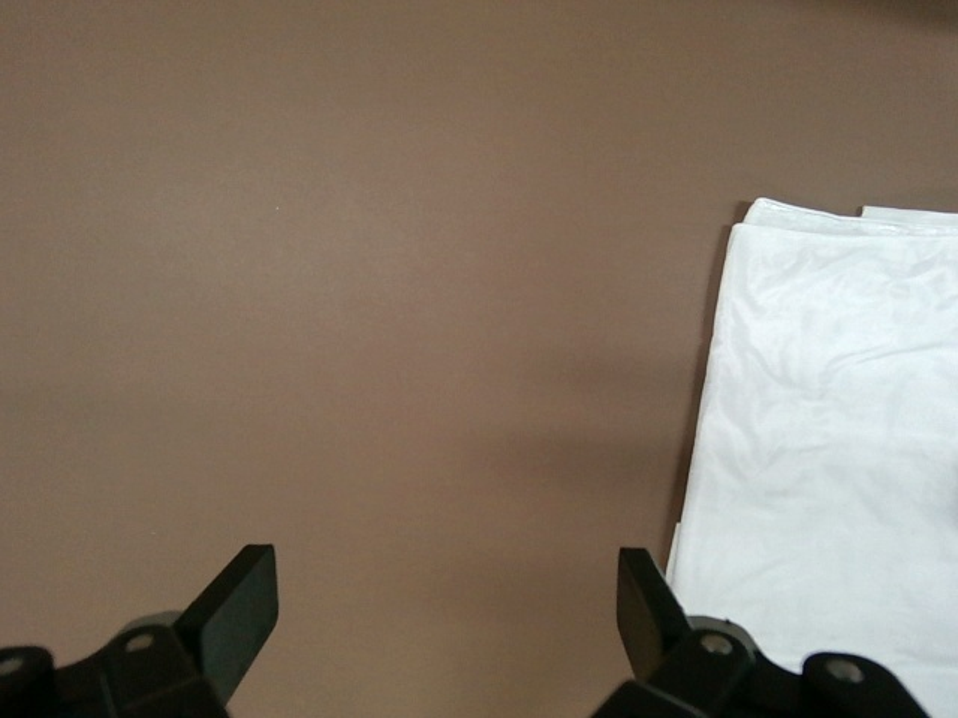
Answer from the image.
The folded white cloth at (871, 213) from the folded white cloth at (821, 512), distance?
My estimate is 30 centimeters.
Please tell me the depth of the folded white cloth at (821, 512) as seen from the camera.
The folded white cloth at (821, 512) sits about 59 centimeters away.
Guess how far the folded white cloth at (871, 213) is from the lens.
Roughly 57 centimeters.
